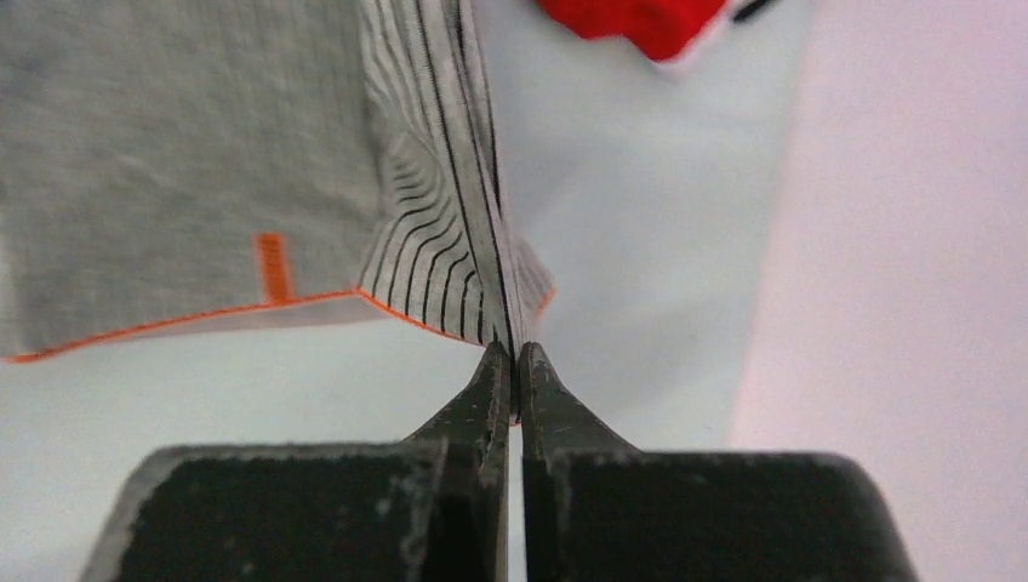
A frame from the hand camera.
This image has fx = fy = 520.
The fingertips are eleven centimetres off the tabletop.
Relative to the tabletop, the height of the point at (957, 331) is sixteen centimetres.
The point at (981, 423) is nineteen centimetres above the tabletop.
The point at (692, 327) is zero centimetres above the tabletop.
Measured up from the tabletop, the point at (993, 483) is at twenty-one centimetres.
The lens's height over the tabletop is twenty-two centimetres.
